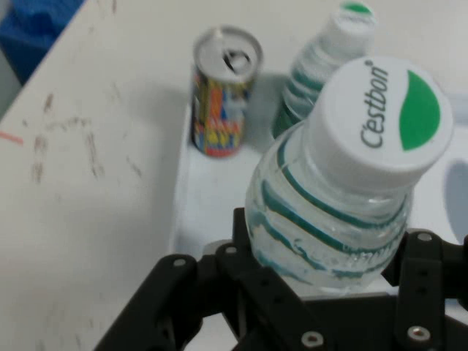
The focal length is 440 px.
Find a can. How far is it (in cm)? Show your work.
Position in the image: (228, 56)
Opposite edges: (193, 90), (250, 92)
Size in pixels = sqrt((250 - 193)^2 + (92 - 90)^2) = 57 px
Physical size: about 4.6 cm
Distance = focal length * physical size / size in pixels = 440 * 4.6 / 57 = 35.5 cm
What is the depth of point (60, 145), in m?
0.45
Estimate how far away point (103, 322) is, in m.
0.38
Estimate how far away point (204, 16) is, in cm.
54.3
